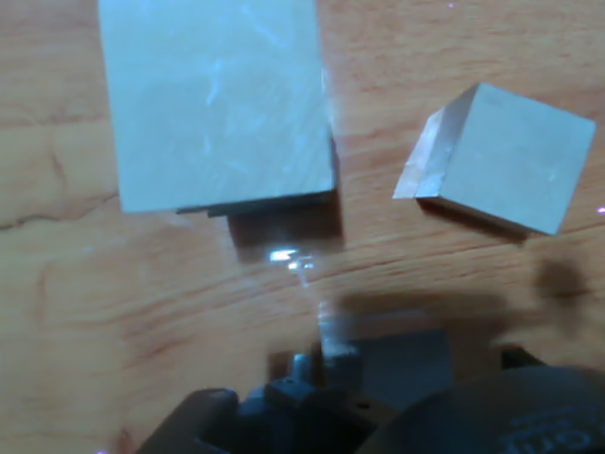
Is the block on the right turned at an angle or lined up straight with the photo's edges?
It is turned at an angle.
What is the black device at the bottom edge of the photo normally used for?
It is a gripper, used for grasping and moving objects.
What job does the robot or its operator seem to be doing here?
Picking up or arranging blocks
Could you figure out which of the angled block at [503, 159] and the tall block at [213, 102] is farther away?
angled block
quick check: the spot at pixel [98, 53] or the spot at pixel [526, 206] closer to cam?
spot at pixel [526, 206]
